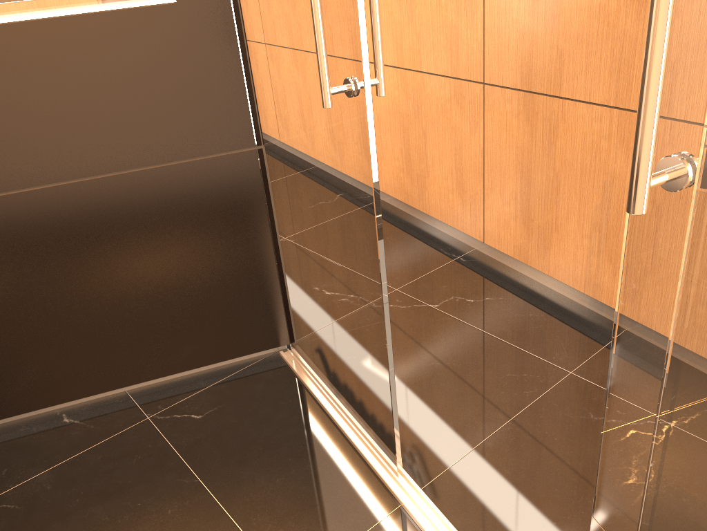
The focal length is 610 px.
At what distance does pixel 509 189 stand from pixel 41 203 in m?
2.01

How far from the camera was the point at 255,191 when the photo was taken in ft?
7.67

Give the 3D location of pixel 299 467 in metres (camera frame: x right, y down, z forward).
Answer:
(-0.19, 0.69, 2.09)

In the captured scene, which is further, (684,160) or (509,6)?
(509,6)

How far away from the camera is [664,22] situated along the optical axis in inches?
26.0

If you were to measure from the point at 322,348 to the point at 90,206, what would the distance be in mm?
973

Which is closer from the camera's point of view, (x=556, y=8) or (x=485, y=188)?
(x=556, y=8)

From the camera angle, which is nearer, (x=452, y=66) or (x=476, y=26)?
(x=476, y=26)

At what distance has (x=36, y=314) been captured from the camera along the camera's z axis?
2268 mm

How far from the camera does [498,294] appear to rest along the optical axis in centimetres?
298

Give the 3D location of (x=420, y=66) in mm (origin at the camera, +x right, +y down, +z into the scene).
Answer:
(358, -1070, 3289)

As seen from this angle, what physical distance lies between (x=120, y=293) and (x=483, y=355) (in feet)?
4.83

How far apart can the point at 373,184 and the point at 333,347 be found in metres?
0.81

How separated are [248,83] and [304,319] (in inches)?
35.1

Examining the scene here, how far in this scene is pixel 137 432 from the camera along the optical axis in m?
2.33

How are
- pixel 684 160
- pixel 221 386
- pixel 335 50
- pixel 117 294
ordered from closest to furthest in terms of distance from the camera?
pixel 684 160 → pixel 335 50 → pixel 117 294 → pixel 221 386

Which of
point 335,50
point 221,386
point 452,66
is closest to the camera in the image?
point 335,50

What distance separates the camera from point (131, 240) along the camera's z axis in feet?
7.43

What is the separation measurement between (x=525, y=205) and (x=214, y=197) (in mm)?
1451

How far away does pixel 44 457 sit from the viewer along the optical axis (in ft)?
7.41

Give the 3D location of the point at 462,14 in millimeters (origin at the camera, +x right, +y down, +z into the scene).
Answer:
(512, -1175, 2866)

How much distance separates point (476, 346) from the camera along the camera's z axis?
261 centimetres

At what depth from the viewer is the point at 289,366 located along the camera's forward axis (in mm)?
2605
